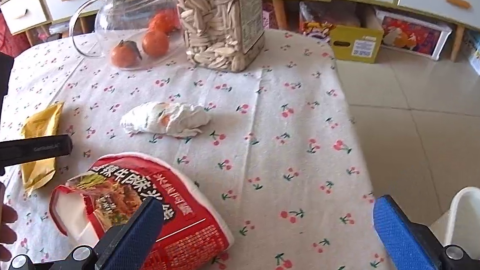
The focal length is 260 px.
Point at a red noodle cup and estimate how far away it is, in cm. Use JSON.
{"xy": [187, 237], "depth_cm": 14.7}
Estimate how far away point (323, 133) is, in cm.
25.6
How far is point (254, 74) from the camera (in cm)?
30.1
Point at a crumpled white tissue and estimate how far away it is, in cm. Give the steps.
Position in the image: (165, 118)
Endpoints: (164, 135), (167, 101)
Size in pixels = sqrt((167 - 164)**2 + (135 - 101)**2) = 34 px
Real size ~ 3.2 cm
Depth = focal length * real size / size in pixels = 260 * 3.2 / 34 = 24.5 cm
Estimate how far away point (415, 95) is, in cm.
75.2
